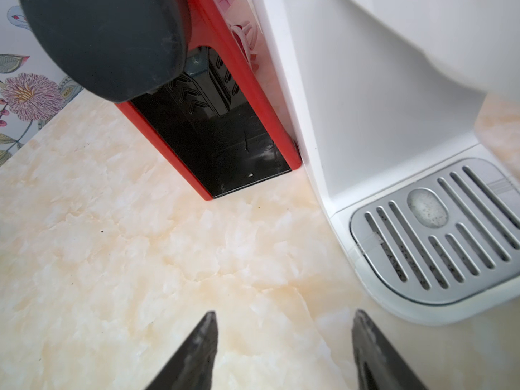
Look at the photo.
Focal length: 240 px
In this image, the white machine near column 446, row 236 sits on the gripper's right.
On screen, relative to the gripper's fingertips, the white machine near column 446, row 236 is higher.
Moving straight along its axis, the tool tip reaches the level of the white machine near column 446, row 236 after 6.3 centimetres.
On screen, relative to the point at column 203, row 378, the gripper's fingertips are higher.
